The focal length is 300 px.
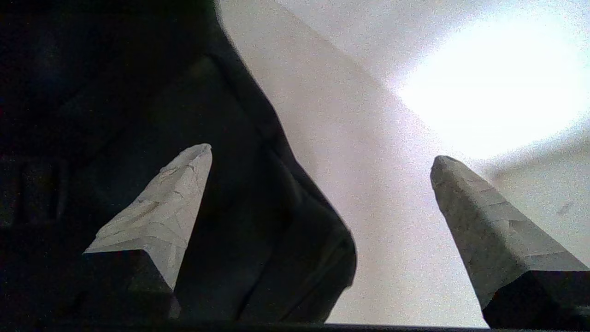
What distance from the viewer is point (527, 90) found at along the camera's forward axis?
447 mm

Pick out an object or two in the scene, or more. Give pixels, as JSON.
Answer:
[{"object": "black bag", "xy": [257, 222]}]

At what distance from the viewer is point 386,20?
0.376 metres

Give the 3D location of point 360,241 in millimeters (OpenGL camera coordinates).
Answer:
(71, -79, -328)

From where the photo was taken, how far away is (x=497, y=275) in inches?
3.21

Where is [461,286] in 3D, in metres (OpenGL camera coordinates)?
(0.223, -0.157, -0.399)

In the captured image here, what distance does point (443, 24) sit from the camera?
14.72 inches

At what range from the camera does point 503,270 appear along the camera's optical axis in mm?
79

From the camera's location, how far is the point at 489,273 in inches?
3.33

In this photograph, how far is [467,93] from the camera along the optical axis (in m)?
0.462

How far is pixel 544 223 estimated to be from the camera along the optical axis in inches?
20.83
